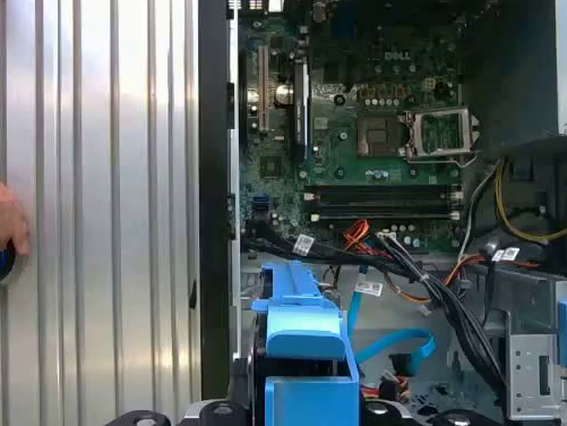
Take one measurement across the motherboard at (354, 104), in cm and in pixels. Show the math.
Physical size ≈ 19.8 cm
Edges: (346, 228), (359, 38)
Size in the image = √((359 - 346)² + (228 - 38)²) = 190 px
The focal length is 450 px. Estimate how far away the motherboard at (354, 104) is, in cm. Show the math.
Distance from the camera = focal length · physical size / size in the image = 450 · 19.8 / 190 = 46.9 cm
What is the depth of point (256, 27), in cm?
46.5
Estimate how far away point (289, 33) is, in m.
0.465
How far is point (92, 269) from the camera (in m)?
0.476
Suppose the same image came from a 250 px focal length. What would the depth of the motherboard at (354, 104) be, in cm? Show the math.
Distance from the camera = focal length · physical size / size in the image = 250 · 19.8 / 190 = 26.1 cm
